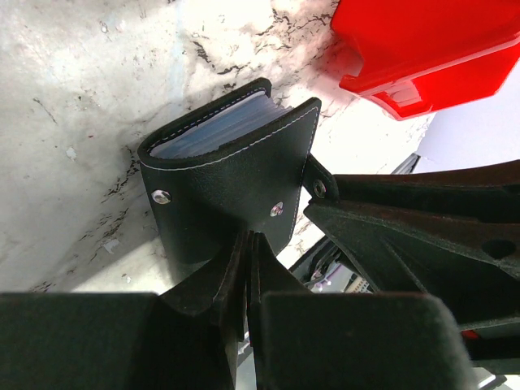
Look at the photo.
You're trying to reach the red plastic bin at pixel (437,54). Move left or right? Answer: Right
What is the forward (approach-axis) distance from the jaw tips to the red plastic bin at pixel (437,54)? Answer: 4.5 centimeters
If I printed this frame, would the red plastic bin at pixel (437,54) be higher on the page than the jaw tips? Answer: Yes
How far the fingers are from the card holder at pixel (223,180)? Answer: 4.3 centimeters
